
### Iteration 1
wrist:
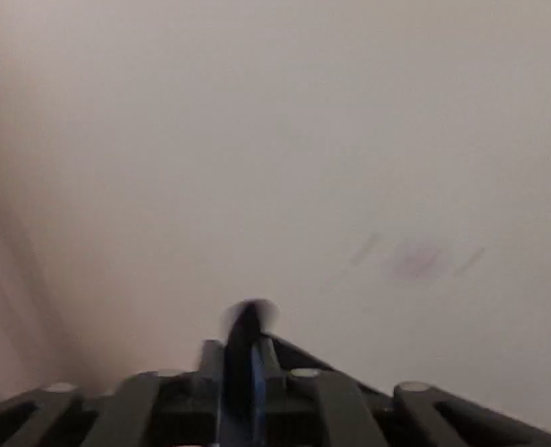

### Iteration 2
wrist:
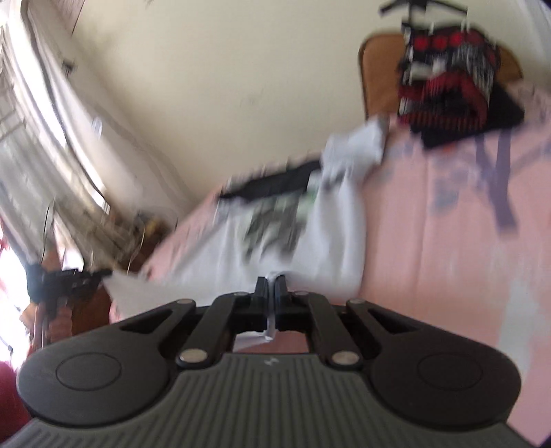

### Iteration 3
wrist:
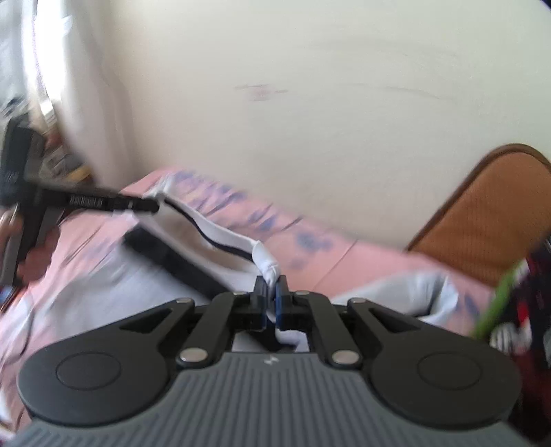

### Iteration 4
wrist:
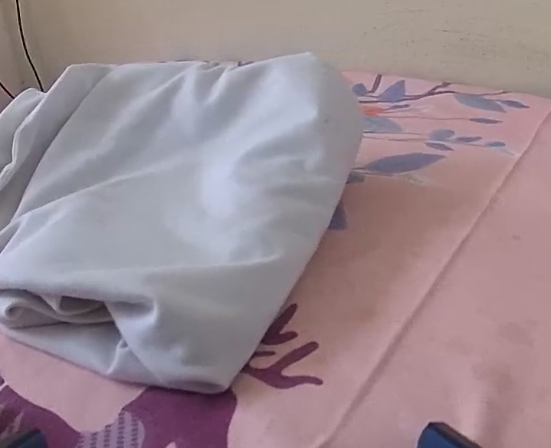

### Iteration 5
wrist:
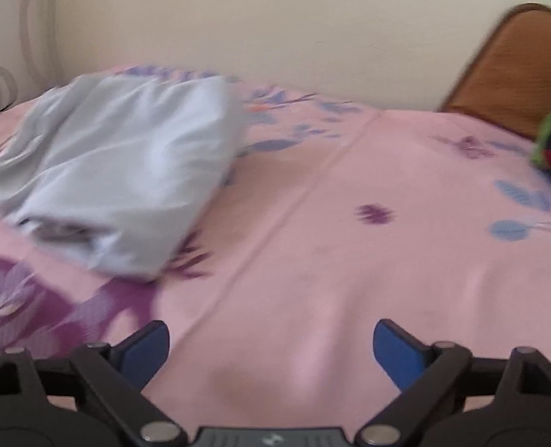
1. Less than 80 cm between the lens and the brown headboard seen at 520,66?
Yes
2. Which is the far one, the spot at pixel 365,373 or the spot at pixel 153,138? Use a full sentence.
Depth comparison of the spot at pixel 365,373 and the spot at pixel 153,138: the farther is the spot at pixel 153,138.
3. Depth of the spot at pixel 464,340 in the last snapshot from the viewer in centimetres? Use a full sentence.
Measured from the camera, the spot at pixel 464,340 in the last snapshot is 16.8 cm away.
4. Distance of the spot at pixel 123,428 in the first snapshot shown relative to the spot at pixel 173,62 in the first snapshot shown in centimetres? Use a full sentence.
The actual distance between the spot at pixel 173,62 in the first snapshot shown and the spot at pixel 123,428 in the first snapshot shown is close to 32.2 cm.
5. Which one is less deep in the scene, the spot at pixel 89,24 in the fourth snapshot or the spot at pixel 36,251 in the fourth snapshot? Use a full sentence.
In the depth comparison of the spot at pixel 89,24 in the fourth snapshot and the spot at pixel 36,251 in the fourth snapshot, the closer one is the spot at pixel 36,251 in the fourth snapshot.
